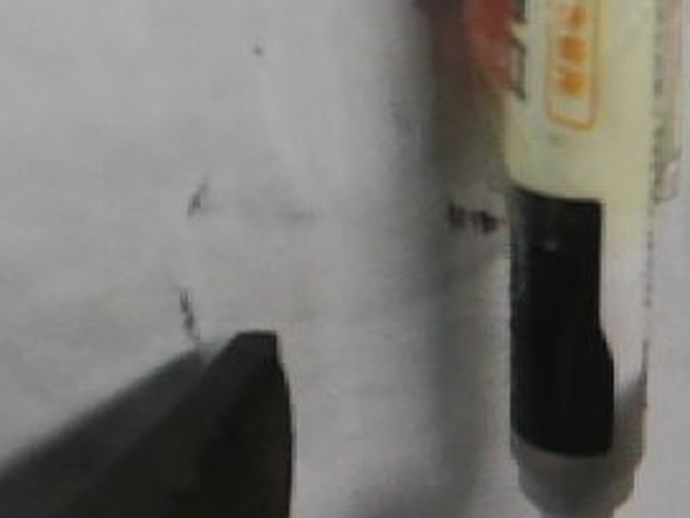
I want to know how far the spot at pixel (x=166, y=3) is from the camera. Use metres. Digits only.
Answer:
0.114
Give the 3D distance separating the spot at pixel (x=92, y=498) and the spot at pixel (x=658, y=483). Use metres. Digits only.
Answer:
0.102
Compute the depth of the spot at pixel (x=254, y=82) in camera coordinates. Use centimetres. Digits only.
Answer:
12.1
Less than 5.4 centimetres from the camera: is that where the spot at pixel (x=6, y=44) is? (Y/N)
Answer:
N
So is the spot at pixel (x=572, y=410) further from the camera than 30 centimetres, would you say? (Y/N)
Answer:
N
